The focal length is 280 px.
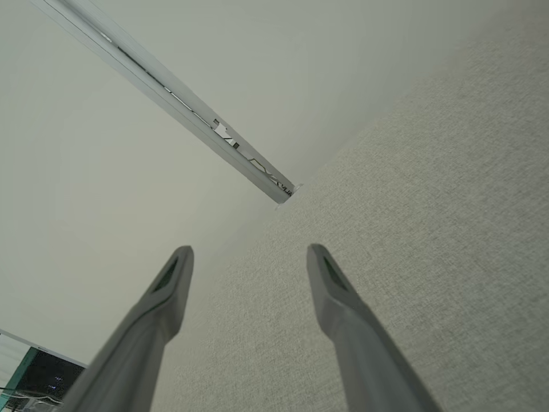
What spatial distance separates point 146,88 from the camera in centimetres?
60.4

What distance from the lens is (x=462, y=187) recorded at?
224mm

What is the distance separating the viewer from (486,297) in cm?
16.4

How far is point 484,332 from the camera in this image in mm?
153

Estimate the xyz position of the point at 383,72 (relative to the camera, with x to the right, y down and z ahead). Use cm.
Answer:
(23.4, -28.8, 65.6)

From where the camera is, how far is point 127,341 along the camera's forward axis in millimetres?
63

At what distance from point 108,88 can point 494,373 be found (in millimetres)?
730

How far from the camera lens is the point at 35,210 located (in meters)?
0.679

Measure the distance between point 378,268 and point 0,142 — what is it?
2.731 feet

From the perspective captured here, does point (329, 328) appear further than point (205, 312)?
No

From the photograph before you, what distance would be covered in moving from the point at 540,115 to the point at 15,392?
1.989m

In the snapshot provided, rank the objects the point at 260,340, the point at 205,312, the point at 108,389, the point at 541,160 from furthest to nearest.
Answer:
the point at 205,312 > the point at 260,340 > the point at 541,160 > the point at 108,389

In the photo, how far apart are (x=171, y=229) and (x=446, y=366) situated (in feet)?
2.335

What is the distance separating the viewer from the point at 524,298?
0.495 feet

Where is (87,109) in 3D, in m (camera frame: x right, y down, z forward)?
(-0.412, -0.215, 0.601)

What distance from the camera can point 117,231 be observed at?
2.419 ft

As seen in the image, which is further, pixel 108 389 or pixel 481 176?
pixel 481 176

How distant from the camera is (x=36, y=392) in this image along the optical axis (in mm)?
1233

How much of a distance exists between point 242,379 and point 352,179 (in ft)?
0.801

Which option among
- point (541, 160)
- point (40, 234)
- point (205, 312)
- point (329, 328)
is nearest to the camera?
point (329, 328)

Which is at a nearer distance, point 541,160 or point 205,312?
point 541,160

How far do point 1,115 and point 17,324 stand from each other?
0.700m

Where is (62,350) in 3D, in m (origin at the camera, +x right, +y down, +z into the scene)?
(-0.767, 0.523, 0.907)
